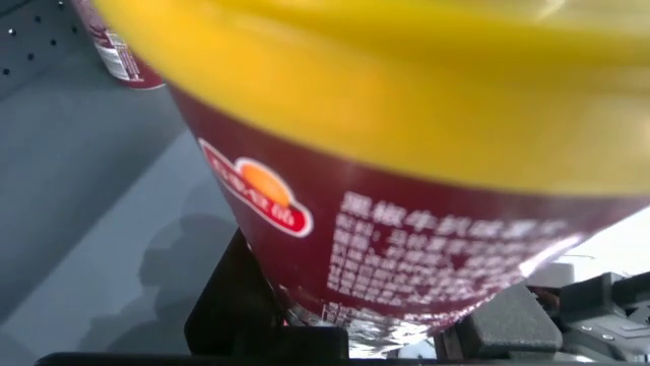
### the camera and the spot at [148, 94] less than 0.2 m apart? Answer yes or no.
no

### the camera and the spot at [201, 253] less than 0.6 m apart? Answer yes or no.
yes

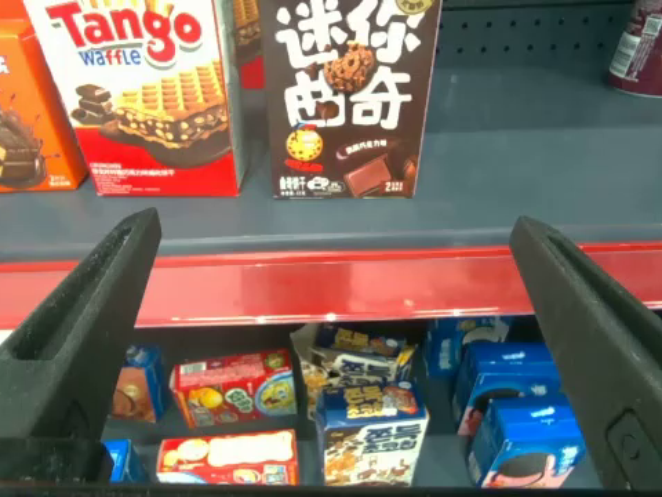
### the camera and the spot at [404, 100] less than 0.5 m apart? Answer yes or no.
yes

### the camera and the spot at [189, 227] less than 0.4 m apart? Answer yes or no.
yes

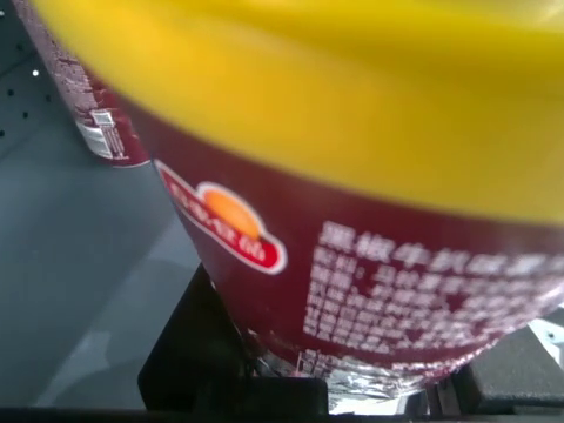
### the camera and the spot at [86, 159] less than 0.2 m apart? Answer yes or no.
no

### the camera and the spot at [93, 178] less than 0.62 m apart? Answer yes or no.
yes

